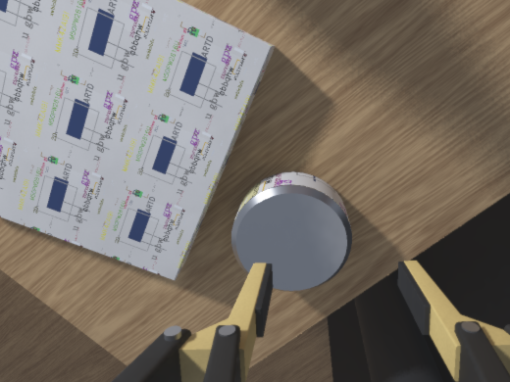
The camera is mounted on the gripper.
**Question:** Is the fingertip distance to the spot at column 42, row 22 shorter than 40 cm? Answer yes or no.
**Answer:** Yes.

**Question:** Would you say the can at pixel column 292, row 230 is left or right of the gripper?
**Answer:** The answer is left.

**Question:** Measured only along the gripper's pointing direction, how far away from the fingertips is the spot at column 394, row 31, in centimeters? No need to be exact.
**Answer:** Estimated 11 cm.

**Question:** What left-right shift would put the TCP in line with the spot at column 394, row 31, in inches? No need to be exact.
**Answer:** My estimate is 2 in right.

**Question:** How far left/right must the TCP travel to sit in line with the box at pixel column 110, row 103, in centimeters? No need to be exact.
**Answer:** That's 13 cm left.

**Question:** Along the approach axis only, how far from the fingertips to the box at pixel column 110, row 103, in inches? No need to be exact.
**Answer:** I'd say 3 in.

